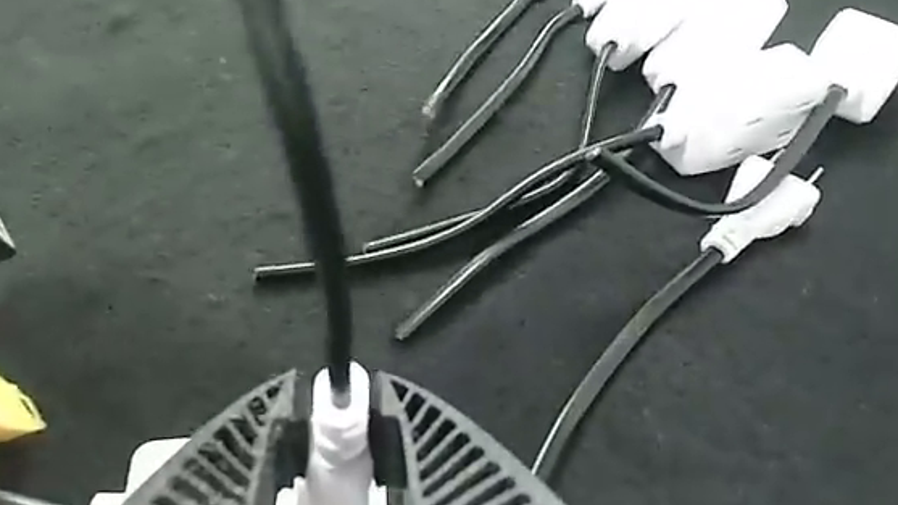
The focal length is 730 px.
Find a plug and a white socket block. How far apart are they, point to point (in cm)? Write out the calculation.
Plug: at (864, 52), depth ≈ 24.7 cm
White socket block: at (739, 12), depth ≈ 24.4 cm
Offset across the image ≈ 4.6 cm
Depth offset = 24.7 - 24.4 = 0.3 cm
Straight-line distance = sqrt(offset across the image^2 + depth offset^2) = sqrt(4.6^2 + 0.3^2) = 4.6 cm
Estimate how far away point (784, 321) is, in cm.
20.0
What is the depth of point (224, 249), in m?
0.202
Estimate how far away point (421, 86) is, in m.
0.253
